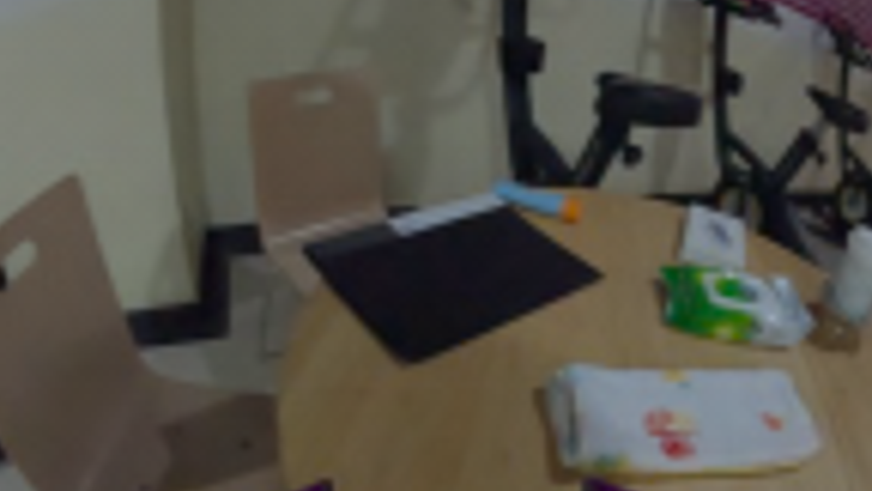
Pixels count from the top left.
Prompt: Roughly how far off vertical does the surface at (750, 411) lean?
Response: Around 88°

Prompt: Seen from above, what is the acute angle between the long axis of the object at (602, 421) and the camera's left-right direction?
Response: Around 2°

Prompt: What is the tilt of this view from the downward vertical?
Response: Around 59°

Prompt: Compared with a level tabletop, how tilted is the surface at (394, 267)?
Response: Around 3°

